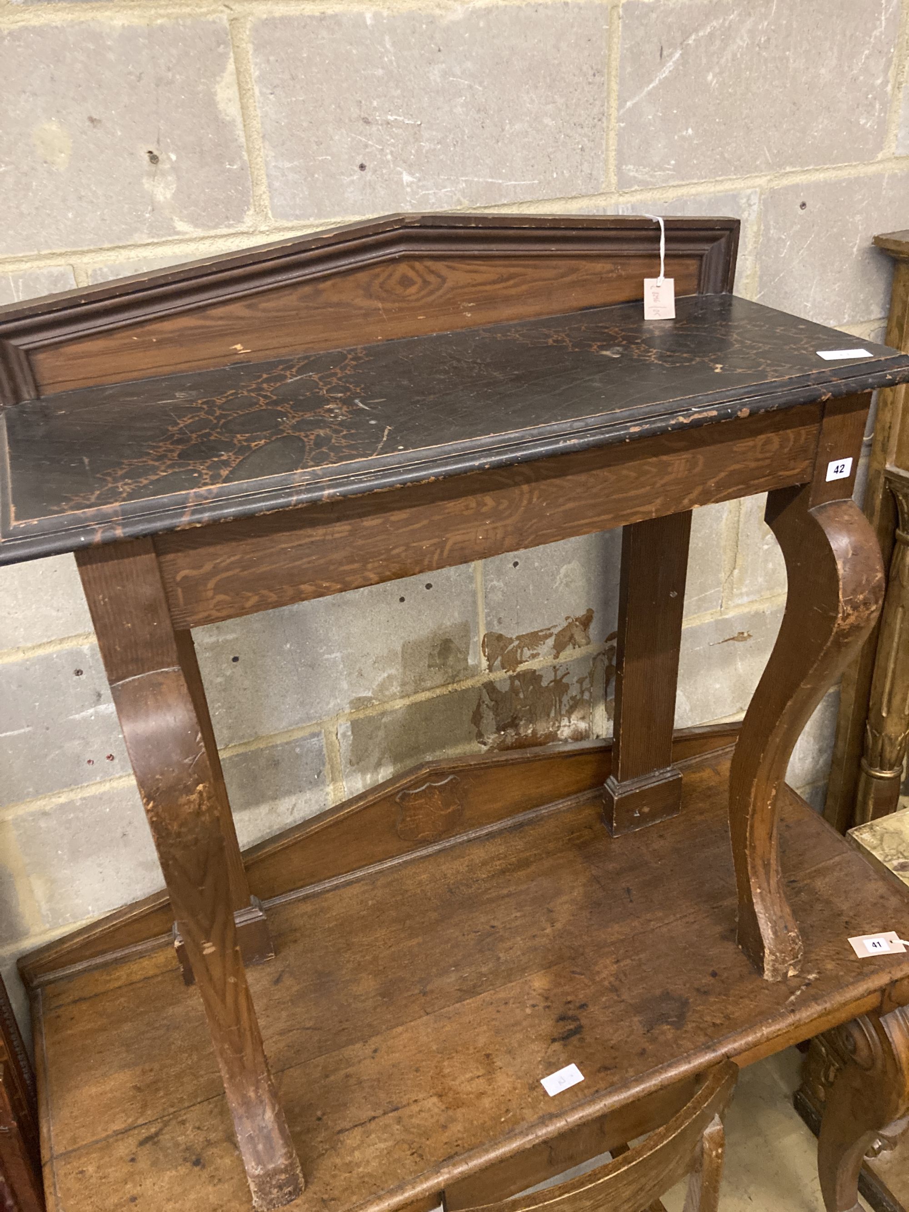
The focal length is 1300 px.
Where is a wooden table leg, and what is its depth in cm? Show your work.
Pixel: (798, 673)
Endpoints: (754, 964), (851, 401)
Apparent size = √((851 - 754)² + (964 - 401)²) = 571 px
Actual size ≈ 66.0 cm
Depth = focal length × actual size / apparent size = 1300 × 66.0 / 571 = 150.3 cm
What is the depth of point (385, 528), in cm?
128.3
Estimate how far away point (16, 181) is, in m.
1.448
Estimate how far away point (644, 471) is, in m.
1.359
